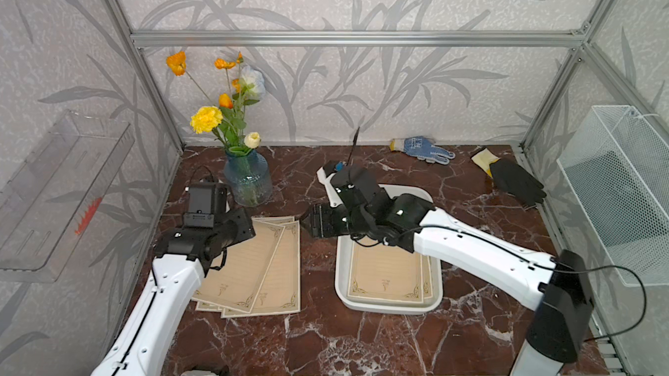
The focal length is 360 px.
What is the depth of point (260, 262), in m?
0.96
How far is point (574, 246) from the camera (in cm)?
103.9
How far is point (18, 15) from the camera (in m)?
0.65
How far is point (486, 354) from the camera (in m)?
0.82
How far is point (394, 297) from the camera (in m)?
0.89
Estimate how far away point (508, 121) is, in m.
1.21
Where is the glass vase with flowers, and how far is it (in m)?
(249, 180), 1.000 m
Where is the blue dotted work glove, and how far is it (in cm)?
(416, 146), 120.3 cm
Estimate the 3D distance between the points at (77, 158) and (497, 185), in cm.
109.3
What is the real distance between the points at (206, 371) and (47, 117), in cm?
57.9
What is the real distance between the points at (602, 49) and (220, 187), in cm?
99.1
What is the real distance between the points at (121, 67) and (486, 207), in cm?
108.3
